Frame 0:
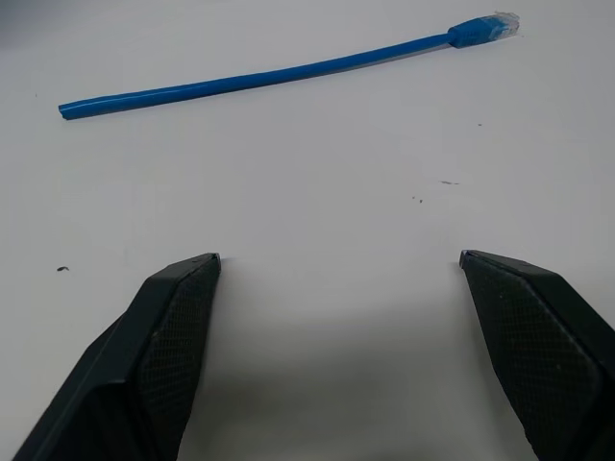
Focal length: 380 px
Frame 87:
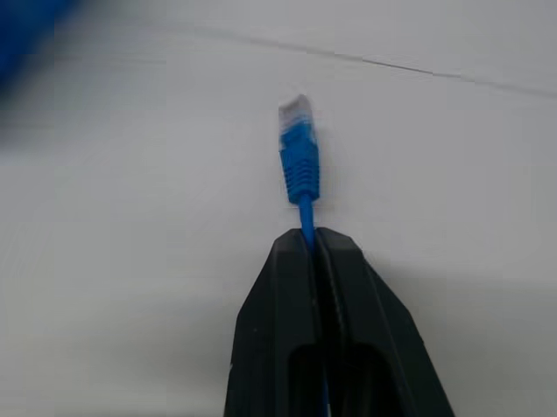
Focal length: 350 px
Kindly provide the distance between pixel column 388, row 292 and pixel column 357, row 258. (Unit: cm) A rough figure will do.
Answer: about 1cm
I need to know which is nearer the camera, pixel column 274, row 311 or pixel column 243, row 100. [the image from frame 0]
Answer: pixel column 274, row 311
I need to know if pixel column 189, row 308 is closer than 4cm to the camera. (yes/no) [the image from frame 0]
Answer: no
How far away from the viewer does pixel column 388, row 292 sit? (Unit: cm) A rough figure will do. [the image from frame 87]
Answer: about 7cm
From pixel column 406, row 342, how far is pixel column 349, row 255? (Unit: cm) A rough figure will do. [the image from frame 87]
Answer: about 2cm
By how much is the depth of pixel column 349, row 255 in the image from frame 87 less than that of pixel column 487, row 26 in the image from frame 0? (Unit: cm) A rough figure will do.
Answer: 8cm
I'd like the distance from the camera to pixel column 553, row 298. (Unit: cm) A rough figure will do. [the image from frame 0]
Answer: about 7cm
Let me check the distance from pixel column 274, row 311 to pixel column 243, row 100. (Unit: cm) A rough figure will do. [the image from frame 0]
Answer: about 8cm
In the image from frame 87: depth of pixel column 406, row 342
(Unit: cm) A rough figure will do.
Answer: about 6cm
